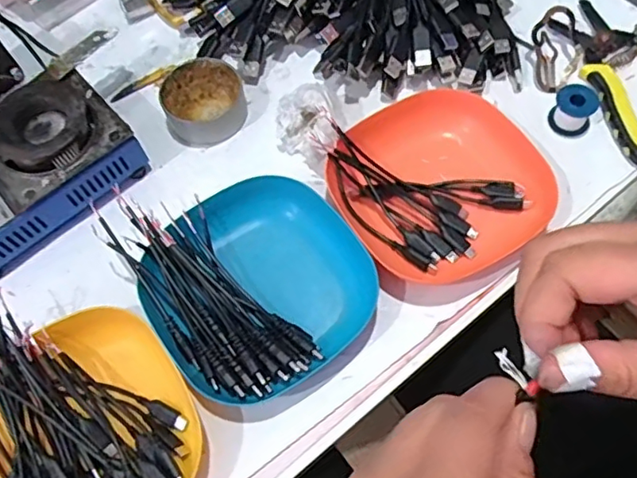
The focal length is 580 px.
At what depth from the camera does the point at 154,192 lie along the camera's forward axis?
43.6 cm

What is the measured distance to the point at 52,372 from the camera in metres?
0.362

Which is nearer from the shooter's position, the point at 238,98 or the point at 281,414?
the point at 281,414

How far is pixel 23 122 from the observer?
41.7 centimetres

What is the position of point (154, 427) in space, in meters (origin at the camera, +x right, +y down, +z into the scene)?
(-0.101, 0.116, 0.355)

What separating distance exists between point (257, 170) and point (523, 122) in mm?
207

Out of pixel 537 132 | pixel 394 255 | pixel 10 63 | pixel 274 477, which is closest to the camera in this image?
pixel 274 477

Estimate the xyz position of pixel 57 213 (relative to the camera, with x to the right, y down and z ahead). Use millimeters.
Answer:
(-185, -18, 412)

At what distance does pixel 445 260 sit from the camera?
0.392 metres

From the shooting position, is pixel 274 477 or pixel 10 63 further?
pixel 10 63

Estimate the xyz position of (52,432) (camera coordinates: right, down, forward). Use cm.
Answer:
(-15.8, 11.5, 34.6)

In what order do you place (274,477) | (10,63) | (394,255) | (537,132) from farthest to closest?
(10,63)
(537,132)
(394,255)
(274,477)

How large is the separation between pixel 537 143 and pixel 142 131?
307 mm

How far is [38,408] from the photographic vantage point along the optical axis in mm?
350

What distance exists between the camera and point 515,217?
39.7 centimetres

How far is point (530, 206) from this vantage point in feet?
1.302

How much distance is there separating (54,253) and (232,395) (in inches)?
6.88

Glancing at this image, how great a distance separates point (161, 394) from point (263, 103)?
0.783ft

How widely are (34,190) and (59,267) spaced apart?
57mm

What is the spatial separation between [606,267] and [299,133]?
27.8cm

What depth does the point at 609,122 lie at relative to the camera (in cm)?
43.2

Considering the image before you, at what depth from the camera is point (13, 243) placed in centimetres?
40.5
